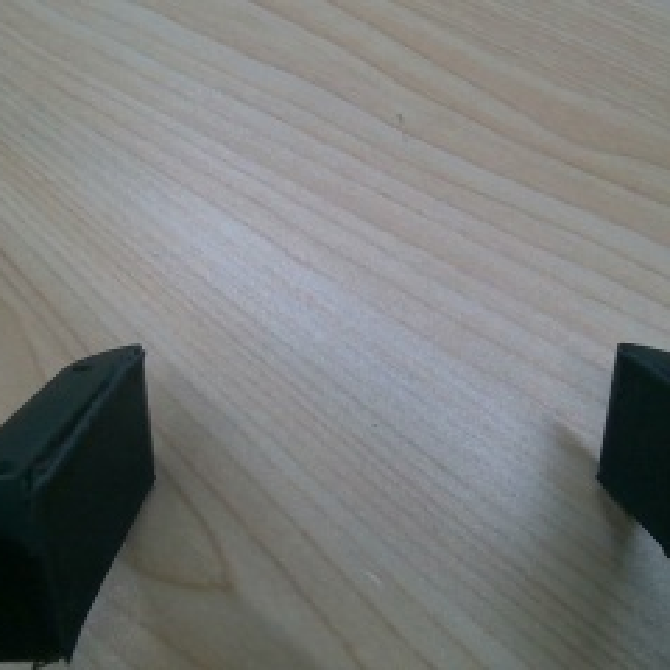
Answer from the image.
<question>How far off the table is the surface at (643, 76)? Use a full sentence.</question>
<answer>The surface at (643, 76) is 0.0 inches above the table.</answer>
